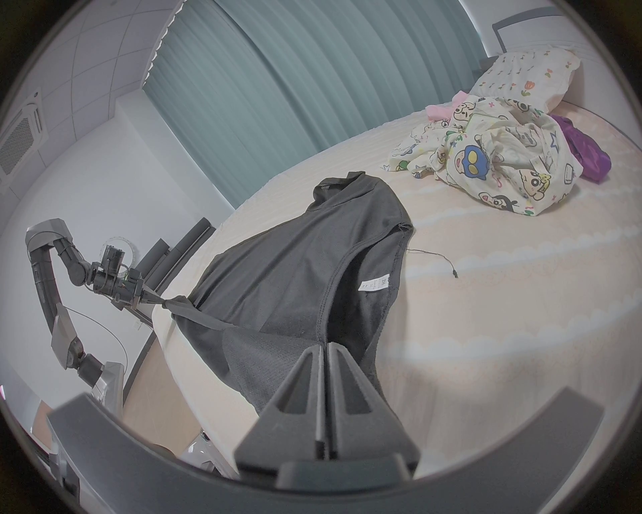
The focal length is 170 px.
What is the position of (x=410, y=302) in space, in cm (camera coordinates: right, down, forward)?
(8.0, 4.0, 14.1)

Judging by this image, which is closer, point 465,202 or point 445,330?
point 445,330

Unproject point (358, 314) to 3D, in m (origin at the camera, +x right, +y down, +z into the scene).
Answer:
(0.034, 0.051, 0.149)

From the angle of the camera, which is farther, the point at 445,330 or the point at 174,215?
the point at 174,215

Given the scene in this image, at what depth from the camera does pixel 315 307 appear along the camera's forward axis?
173 mm

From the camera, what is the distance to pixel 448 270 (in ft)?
0.455

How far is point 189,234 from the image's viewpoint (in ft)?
6.348

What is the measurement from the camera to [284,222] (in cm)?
42.0

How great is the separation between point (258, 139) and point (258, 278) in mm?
1909

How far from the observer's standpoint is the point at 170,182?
1.741 m

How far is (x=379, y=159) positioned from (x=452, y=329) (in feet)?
1.525

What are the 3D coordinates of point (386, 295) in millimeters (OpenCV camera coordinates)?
(60, 35, 150)

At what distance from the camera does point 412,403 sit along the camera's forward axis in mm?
86

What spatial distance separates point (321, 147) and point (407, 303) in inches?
67.58

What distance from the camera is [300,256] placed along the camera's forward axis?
27.3cm

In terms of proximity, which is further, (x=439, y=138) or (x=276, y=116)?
(x=276, y=116)

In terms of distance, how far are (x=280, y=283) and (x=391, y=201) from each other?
0.678 ft

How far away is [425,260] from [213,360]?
0.292 meters

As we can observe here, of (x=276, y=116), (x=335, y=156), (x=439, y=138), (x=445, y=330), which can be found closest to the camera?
(x=445, y=330)

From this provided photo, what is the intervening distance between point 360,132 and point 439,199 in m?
1.459

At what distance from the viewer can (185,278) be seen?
65.8 centimetres

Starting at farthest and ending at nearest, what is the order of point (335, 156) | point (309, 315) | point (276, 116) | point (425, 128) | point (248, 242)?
point (276, 116) → point (335, 156) → point (248, 242) → point (425, 128) → point (309, 315)

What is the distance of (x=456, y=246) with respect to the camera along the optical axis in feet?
0.486
